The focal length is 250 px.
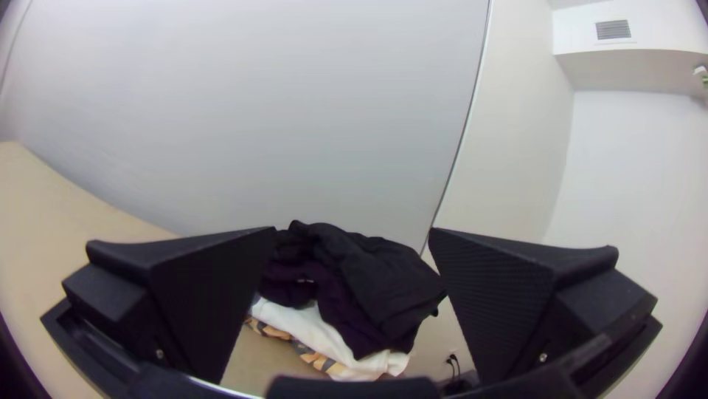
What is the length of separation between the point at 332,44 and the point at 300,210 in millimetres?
434

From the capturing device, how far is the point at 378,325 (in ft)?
0.78

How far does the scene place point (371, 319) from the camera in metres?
0.25

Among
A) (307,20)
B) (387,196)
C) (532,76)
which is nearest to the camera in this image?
(307,20)

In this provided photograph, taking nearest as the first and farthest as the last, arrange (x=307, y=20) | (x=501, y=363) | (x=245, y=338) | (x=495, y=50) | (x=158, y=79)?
(x=501, y=363) → (x=245, y=338) → (x=158, y=79) → (x=307, y=20) → (x=495, y=50)

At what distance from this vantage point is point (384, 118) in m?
0.68

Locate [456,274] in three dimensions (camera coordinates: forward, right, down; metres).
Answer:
(0.082, 0.037, 0.038)

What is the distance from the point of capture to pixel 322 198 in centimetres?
64.0

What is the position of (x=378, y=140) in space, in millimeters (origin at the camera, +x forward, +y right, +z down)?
(681, 65, -79)

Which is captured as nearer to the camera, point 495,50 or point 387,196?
point 387,196

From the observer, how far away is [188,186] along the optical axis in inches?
19.97

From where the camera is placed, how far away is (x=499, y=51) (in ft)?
2.72

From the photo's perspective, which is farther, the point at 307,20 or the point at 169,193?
the point at 307,20

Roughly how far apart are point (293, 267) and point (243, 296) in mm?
270

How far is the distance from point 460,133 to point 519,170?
0.42 metres

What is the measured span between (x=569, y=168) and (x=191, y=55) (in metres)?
1.82

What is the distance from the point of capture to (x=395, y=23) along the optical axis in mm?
656

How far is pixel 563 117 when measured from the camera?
1095 mm

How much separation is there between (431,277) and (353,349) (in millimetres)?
153

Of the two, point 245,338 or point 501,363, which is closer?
point 501,363

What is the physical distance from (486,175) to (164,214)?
1.04 meters

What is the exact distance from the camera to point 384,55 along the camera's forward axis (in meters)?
0.66

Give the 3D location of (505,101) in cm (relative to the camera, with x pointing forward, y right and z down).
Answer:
(86.6, 60.7, -27.3)
